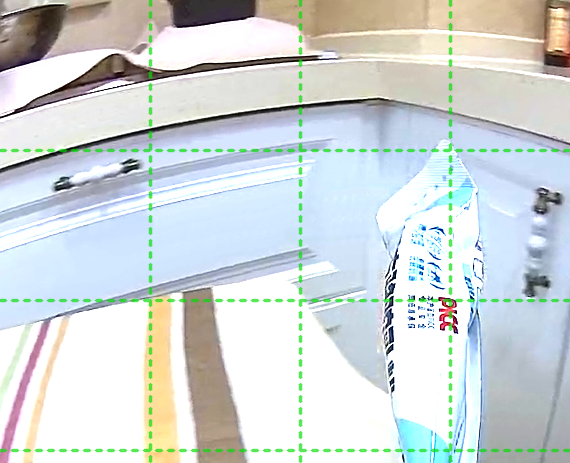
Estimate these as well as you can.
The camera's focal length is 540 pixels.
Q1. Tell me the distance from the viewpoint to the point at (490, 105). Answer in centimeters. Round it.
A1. 53 centimetres.

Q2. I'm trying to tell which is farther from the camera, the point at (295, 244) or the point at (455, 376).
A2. The point at (295, 244).

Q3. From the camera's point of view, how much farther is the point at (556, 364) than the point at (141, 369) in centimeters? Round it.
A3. 15 centimetres.

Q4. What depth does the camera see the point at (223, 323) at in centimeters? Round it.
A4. 42 centimetres.

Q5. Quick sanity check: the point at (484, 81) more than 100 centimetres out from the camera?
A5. No.

